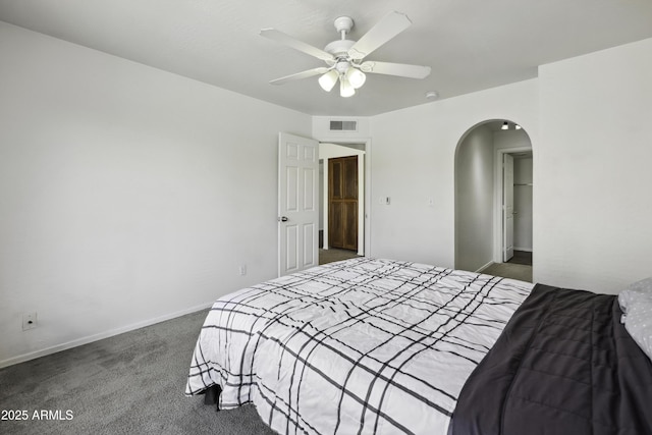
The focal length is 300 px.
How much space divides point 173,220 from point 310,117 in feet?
7.87

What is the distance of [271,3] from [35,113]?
1.95m

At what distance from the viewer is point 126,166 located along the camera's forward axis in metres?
2.65

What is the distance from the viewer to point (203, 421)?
159 cm

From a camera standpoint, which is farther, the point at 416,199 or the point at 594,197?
the point at 416,199

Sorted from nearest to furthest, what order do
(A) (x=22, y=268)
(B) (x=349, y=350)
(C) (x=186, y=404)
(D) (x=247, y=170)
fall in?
(B) (x=349, y=350) → (C) (x=186, y=404) → (A) (x=22, y=268) → (D) (x=247, y=170)

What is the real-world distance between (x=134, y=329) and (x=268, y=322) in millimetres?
2049

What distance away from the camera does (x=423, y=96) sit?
354 cm

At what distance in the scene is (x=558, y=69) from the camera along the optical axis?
8.73ft

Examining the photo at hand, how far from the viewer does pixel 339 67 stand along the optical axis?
6.49 feet

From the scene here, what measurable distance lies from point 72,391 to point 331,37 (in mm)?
2952

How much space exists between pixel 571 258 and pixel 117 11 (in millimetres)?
4018

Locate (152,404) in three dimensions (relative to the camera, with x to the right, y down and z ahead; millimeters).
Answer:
(-1011, 1091, 1726)

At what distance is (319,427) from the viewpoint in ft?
3.53

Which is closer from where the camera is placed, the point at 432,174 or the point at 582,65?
the point at 582,65

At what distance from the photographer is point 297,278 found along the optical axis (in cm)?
204

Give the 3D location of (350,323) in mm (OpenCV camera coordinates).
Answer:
(115, 488, 1366)

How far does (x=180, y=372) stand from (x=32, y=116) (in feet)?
7.13

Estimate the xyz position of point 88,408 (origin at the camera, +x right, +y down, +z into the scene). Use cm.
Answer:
(-137, 110, 170)

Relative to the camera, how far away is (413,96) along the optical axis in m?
3.54

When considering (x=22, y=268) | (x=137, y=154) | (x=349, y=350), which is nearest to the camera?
(x=349, y=350)

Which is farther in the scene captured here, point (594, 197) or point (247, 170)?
point (247, 170)

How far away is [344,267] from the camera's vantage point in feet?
7.74
